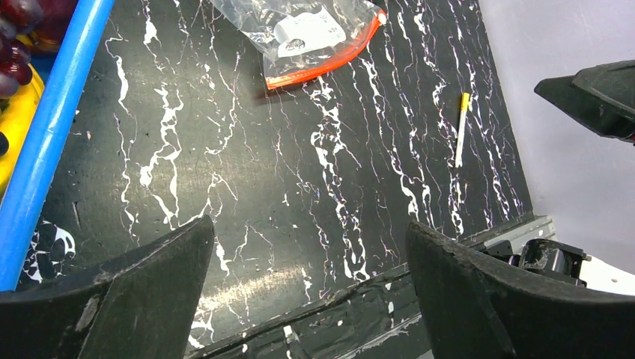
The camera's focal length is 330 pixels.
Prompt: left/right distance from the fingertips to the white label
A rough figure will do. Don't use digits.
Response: five millimetres left

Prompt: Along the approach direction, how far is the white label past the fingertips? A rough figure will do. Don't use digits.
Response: three hundred millimetres

